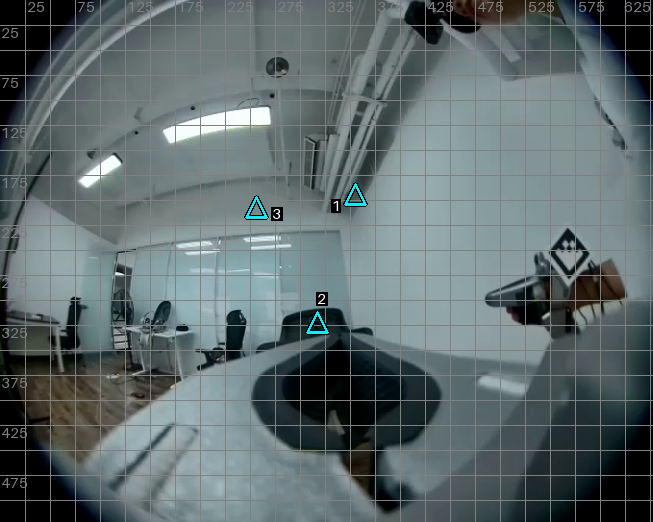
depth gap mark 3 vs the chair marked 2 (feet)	6.6
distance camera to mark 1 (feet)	8.8
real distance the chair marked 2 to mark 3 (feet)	9.0
